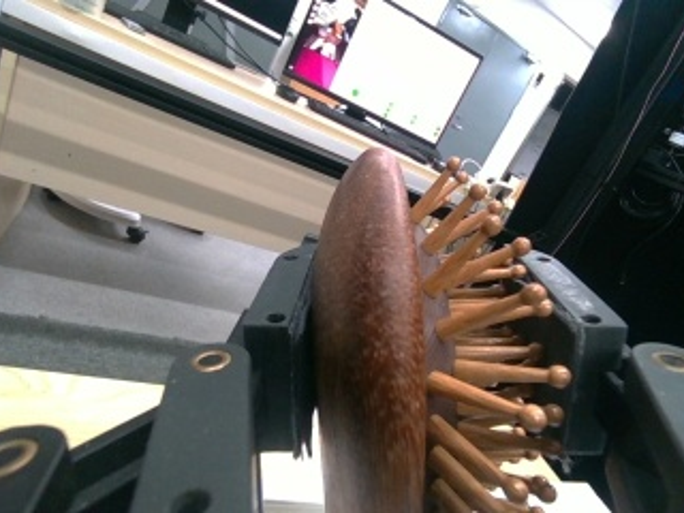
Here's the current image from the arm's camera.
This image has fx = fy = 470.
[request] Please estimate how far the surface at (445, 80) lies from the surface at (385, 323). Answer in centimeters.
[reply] 172
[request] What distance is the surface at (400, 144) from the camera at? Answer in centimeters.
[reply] 158
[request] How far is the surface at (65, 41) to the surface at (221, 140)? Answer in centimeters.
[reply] 42
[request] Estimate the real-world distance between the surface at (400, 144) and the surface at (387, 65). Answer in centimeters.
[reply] 27
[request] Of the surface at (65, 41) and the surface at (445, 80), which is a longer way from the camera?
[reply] surface at (445, 80)
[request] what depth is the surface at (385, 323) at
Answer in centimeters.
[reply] 7
